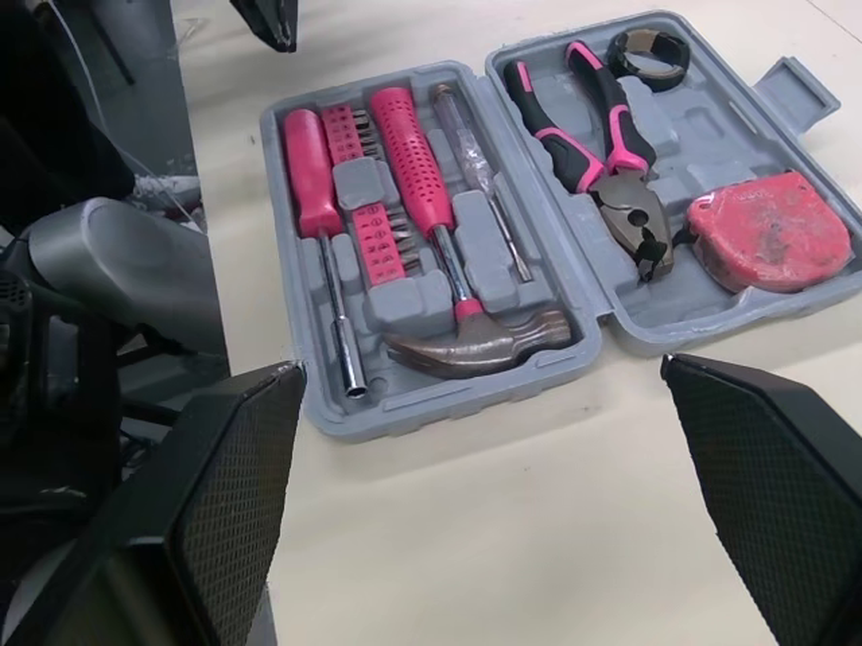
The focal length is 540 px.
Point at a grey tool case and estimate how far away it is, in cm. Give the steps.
Location: (717, 131)
Endpoints: (284, 280), (806, 155)
Size in pixels = sqrt((806 - 284)^2 + (280 - 155)^2) = 537 px
Actual size ≈ 24.8 cm
Depth = focal length * actual size / size in pixels = 540 * 24.8 / 537 = 24.9 cm
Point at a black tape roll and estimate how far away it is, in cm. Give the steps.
Location: (671, 50)
Endpoints: (610, 43), (686, 71)
Size in pixels = sqrt((686 - 610)^2 + (71 - 43)^2) = 81 px
Actual size ≈ 4.4 cm
Depth = focal length * actual size / size in pixels = 540 * 4.4 / 81 = 29.3 cm
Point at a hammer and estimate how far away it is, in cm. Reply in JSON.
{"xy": [486, 346], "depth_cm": 21.4}
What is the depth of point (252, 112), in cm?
33.0
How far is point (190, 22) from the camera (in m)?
0.389
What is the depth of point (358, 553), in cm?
19.3
